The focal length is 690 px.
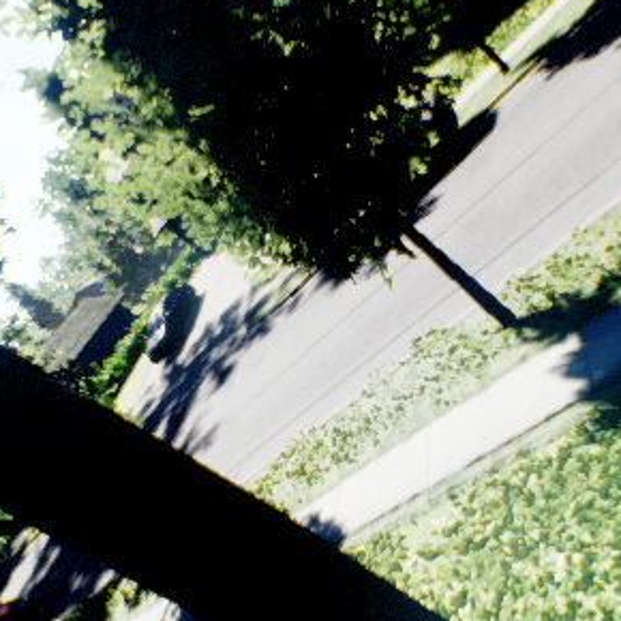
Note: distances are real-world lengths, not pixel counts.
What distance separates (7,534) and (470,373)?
120 ft

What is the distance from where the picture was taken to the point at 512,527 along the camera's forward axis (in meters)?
6.27

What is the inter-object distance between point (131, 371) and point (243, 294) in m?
19.6

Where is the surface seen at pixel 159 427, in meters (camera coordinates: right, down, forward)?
(-5.49, 4.29, 24.48)

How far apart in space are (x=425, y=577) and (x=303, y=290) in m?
14.3

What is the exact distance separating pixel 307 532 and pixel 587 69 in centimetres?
1282

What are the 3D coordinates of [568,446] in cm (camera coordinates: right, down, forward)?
(245, 131, 651)

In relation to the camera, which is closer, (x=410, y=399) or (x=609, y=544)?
(x=609, y=544)

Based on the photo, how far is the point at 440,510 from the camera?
7.54m

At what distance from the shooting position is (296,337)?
692 inches

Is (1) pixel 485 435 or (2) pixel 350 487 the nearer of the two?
(1) pixel 485 435

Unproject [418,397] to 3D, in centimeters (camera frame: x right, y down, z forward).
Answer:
(152, 126, 968)

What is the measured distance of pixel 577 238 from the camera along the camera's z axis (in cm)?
912

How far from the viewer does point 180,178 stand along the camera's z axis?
8134mm

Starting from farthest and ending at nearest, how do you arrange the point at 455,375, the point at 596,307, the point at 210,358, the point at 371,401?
the point at 210,358, the point at 371,401, the point at 455,375, the point at 596,307

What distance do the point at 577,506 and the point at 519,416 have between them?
1.76 meters

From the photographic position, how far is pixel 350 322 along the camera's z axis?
1485 cm

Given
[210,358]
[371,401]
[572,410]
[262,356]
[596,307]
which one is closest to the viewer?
[572,410]

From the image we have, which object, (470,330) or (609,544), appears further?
(470,330)

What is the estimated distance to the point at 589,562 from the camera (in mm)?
5268

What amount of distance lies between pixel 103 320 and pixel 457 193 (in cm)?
4035

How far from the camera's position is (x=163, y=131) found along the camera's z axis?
7316mm

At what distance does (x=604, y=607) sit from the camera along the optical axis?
473 centimetres
